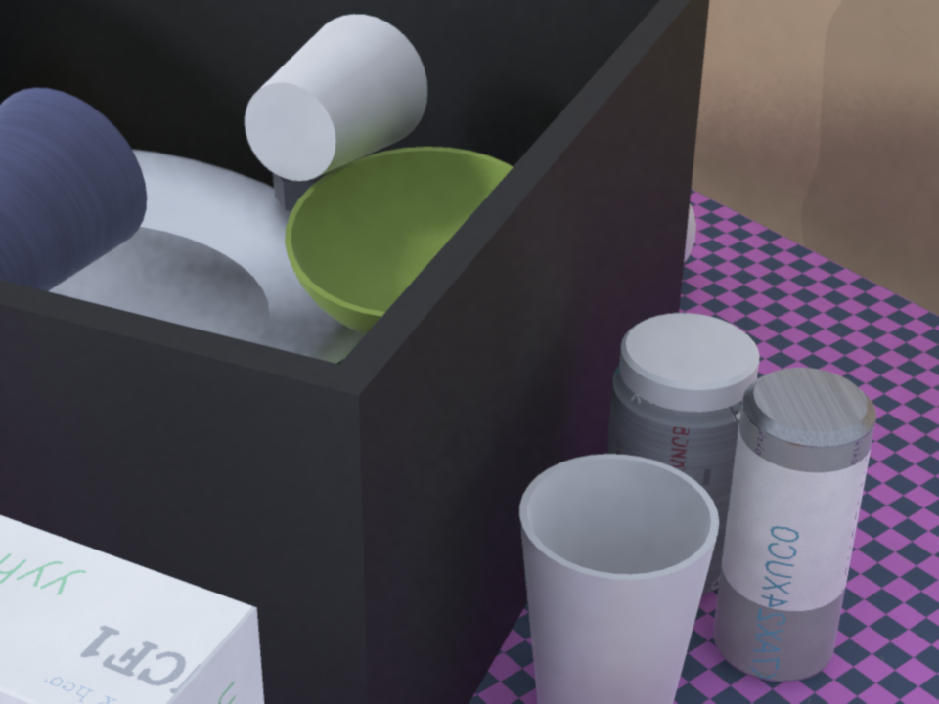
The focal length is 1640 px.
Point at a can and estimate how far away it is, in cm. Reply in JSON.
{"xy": [791, 521], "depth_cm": 65.9}
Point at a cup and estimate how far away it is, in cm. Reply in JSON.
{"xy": [337, 99], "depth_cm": 77.0}
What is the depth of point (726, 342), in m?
0.716
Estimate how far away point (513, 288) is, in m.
0.626
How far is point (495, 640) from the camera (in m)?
0.716
